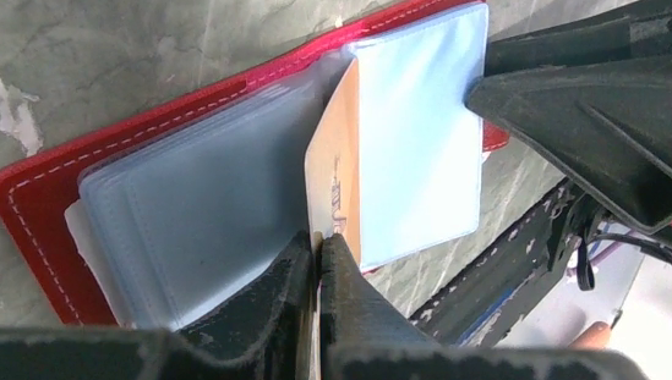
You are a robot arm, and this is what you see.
camera range to the spot at pixel <326, 42>:
145 mm
more distant of the spot at pixel <413, 82> / the spot at pixel <125, 196>:
the spot at pixel <413, 82>
estimated depth of the spot at pixel <295, 263>:
116 mm
the spot at pixel <418, 20> z distance from camera:
167 mm
